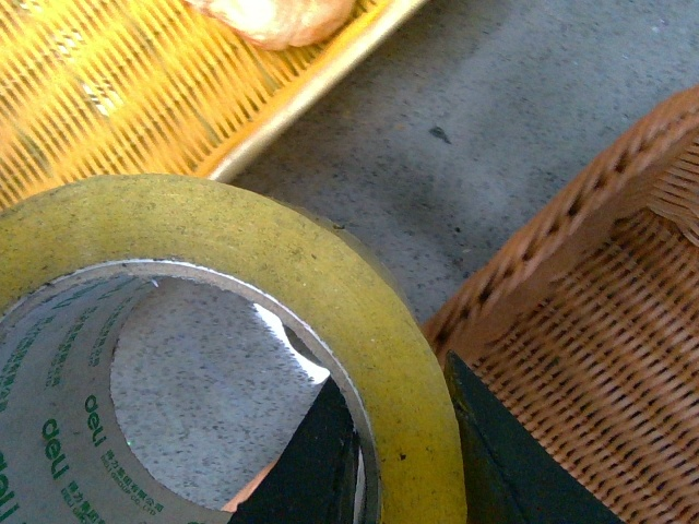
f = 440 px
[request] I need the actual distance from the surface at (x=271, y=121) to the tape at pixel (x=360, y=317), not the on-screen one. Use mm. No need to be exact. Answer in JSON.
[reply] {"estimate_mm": 121}
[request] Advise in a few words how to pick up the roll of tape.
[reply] Grip the ring's wall, one finger inside
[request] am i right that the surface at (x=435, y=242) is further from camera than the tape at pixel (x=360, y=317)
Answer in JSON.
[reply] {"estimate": true}
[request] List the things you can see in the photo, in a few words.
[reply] Tape roll, yellow basket, brown basket, grey speckled surface
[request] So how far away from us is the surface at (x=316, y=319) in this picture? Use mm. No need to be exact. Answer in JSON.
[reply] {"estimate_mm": 73}
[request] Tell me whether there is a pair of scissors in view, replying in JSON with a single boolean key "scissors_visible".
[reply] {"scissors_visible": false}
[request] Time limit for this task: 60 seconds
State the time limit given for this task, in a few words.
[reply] 60 seconds
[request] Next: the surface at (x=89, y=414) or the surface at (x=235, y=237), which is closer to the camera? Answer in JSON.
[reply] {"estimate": "surface at (x=235, y=237)"}
